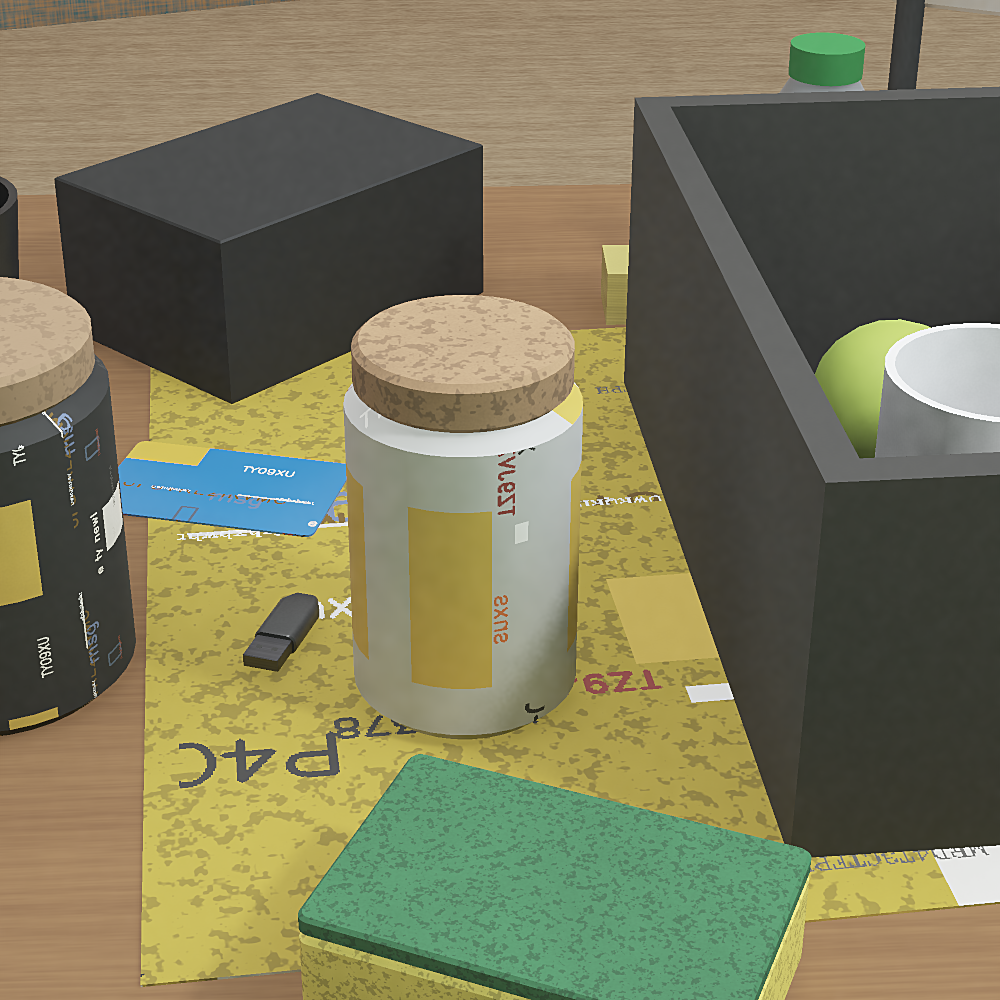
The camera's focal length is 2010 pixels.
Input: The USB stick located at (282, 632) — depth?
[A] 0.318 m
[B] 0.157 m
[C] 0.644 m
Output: [C]
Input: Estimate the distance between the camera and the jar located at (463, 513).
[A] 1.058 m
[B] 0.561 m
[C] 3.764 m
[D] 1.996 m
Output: [B]
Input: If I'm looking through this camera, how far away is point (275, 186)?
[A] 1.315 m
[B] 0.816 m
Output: [B]
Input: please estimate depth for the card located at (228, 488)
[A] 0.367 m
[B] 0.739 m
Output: [B]
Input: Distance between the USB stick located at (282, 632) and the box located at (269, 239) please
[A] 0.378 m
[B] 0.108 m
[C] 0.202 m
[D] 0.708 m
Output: [C]
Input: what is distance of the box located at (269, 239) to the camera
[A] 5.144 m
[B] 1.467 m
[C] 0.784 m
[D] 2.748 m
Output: [C]
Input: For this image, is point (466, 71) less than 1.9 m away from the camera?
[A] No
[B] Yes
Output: [A]
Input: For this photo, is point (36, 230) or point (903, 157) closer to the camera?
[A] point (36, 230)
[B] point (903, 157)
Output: [B]
